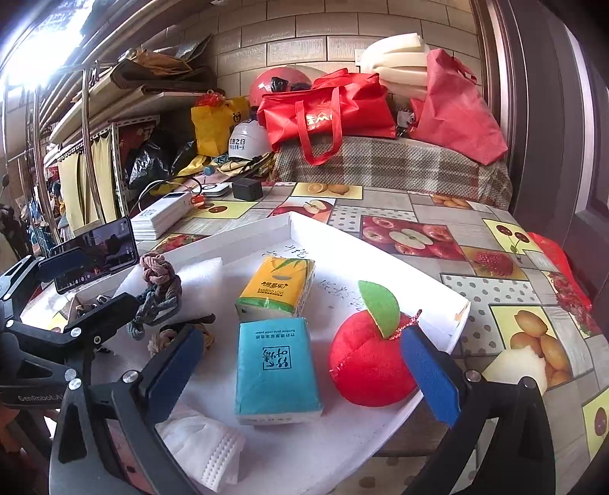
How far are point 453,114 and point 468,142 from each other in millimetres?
87

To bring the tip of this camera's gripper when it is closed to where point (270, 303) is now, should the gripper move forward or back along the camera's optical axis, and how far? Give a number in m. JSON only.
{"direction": "forward", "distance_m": 0.052}

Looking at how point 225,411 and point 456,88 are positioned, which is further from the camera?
point 456,88

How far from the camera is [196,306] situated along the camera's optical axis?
6.66 inches

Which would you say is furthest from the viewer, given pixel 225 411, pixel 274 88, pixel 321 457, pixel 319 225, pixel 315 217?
pixel 274 88

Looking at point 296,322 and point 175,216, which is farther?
point 175,216

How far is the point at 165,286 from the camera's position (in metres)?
0.157

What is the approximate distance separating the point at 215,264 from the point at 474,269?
1.054ft

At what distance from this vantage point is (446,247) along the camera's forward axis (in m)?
0.303

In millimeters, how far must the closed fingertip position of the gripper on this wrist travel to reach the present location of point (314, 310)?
85

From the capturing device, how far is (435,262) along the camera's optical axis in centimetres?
27.3

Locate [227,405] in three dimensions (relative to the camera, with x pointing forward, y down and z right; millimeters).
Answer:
(132, 101, -51)

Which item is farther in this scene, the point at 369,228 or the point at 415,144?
the point at 415,144

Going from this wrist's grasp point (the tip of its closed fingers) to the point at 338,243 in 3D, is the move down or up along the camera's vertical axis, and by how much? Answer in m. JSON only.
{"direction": "up", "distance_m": 0.053}

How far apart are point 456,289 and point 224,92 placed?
121.1 cm

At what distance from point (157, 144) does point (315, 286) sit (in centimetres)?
103.0

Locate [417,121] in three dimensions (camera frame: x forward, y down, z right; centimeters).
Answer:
(58.2, -43.0, 36.5)

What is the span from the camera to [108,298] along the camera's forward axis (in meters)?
0.172

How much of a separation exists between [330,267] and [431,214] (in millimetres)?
277

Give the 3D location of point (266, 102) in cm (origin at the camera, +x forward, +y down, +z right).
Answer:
(61.8, -49.1, -11.1)

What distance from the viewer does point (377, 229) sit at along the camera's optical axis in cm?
35.3

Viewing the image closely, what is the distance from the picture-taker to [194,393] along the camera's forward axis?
0.137m

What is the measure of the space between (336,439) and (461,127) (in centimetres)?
68.6

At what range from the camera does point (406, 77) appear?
0.501m

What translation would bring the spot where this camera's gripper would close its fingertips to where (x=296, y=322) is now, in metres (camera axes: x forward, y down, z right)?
(0.034, 0.009, -0.005)

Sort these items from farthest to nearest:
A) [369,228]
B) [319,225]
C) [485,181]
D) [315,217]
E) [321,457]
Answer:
1. [485,181]
2. [315,217]
3. [369,228]
4. [319,225]
5. [321,457]

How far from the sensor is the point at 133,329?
0.417 feet
